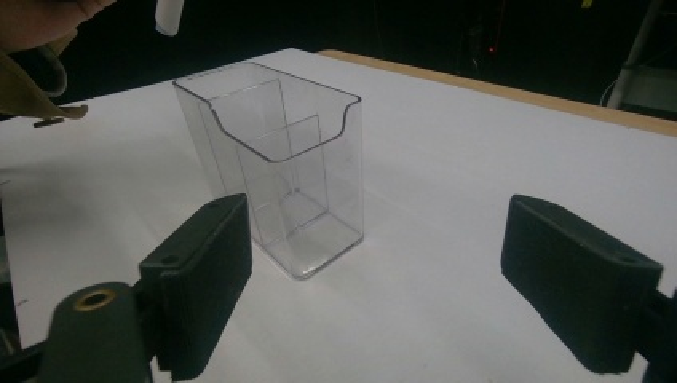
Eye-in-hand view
Question: What distance separates the spot at pixel (313, 174) from the camera? Reply in plain English.
Answer: I'd estimate 18.1 cm.

Question: Which of the spot at pixel (138, 177) and the spot at pixel (609, 324) is the camera farther from? Reply in plain English.
Answer: It would be the spot at pixel (138, 177).

Question: Okay, how far behind the spot at pixel (615, 361) does the spot at pixel (489, 32) sit? Reply in plain English.
Answer: Approximately 197.7 cm.

Question: Find the distance between the spot at pixel (538, 345) and the camera. Reply in plain English.
Answer: The spot at pixel (538, 345) sits about 17.2 cm away.

Question: What's the depth of the spot at pixel (409, 345) in this frame? Reply in plain English.
Answer: That's 17.6 cm.

